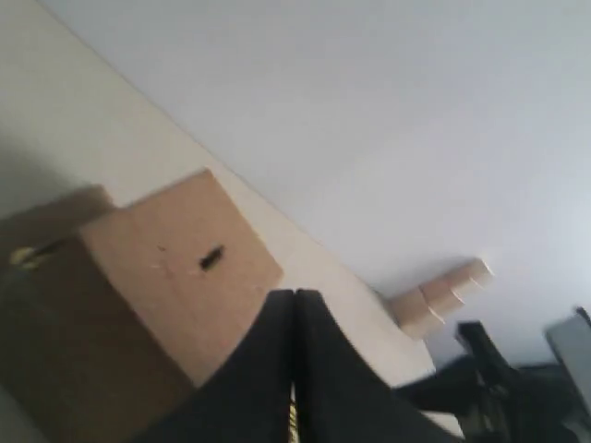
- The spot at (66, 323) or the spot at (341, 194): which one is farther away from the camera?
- The spot at (341, 194)
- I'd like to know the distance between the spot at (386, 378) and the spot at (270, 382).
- Approx. 31 inches
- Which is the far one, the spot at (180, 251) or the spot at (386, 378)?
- The spot at (386, 378)
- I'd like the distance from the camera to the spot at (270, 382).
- Approx. 3 inches
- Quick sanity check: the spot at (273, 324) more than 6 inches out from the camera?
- Nope
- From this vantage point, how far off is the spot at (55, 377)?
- Approx. 11 inches
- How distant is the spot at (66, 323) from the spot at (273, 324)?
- Approx. 9 inches
